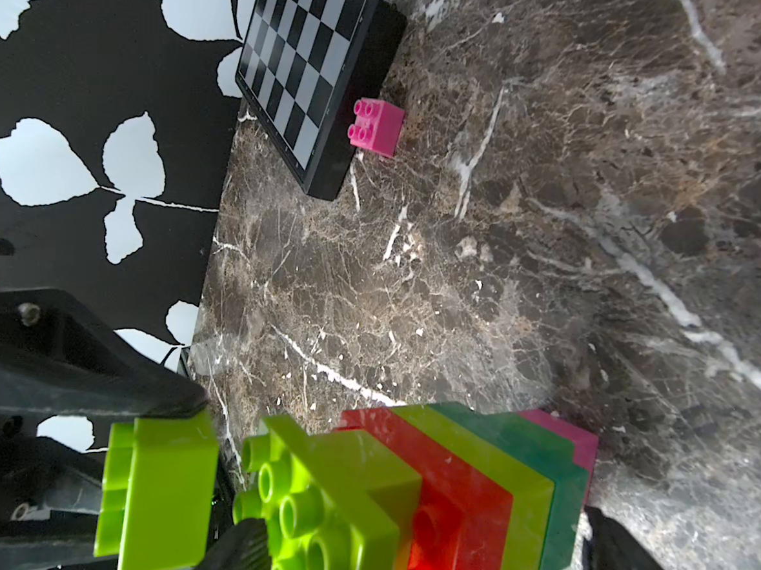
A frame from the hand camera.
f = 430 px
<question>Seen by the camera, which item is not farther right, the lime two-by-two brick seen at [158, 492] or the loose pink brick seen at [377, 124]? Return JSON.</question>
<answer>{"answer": "the lime two-by-two brick"}</answer>
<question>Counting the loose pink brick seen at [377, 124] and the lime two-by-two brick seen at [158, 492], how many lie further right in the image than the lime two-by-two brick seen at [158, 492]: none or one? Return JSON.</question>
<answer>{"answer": "one"}</answer>
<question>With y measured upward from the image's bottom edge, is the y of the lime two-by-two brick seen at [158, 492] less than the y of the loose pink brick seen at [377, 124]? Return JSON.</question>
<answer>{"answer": "yes"}</answer>
